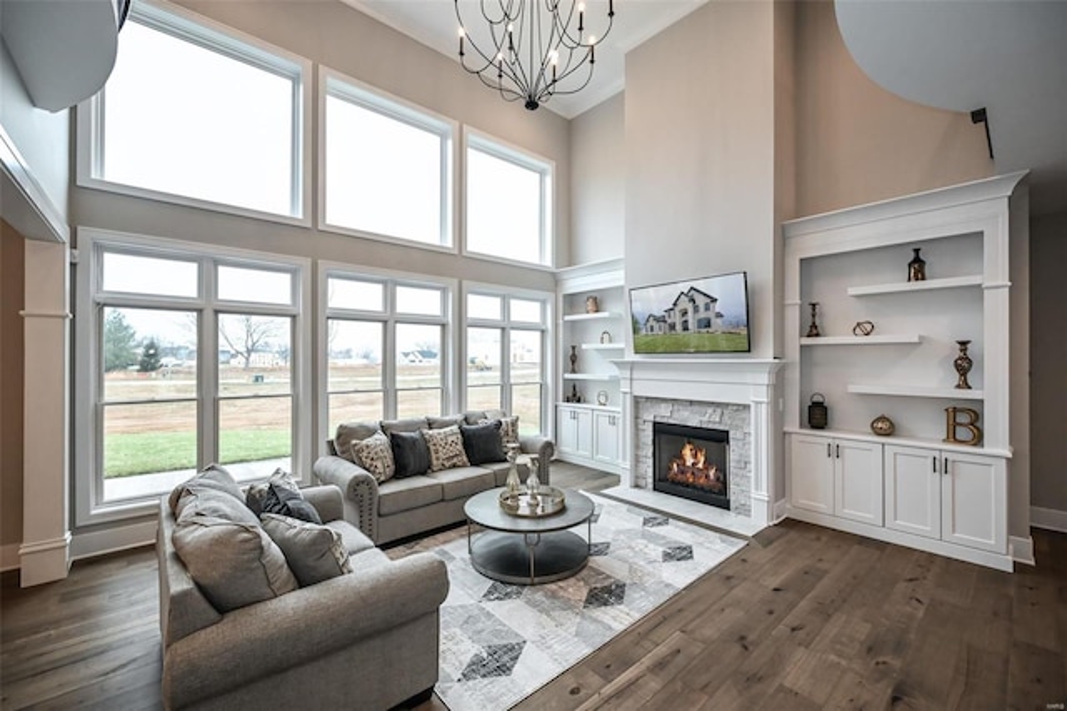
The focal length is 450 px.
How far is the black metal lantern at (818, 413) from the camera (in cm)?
441.8
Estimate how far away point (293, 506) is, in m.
2.588
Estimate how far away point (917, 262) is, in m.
3.904
